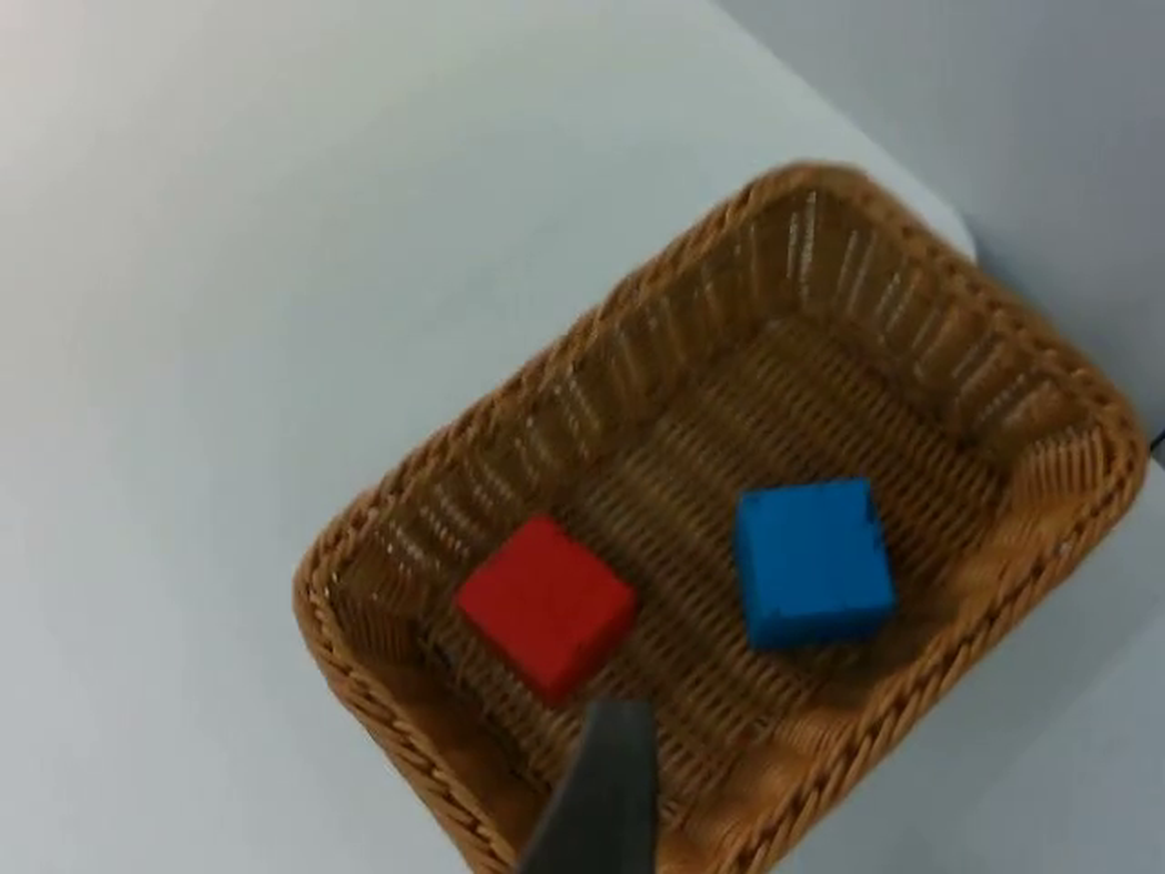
**Question:** The red cube width, in centimeters?
**Answer:** Around 6.0 centimetres.

**Question:** What distance is the basket from the camera at, in centimeters?
**Answer:** Around 46.4 centimetres.

**Question:** Estimate the camera's range to the red cube. Report lengths in centimeters.
**Answer:** Around 40.8 centimetres.

**Question:** What distance separates the basket at (x=1020, y=457) from the red cube at (x=543, y=607), in centimeters?
**Answer:** Around 21.1 centimetres.

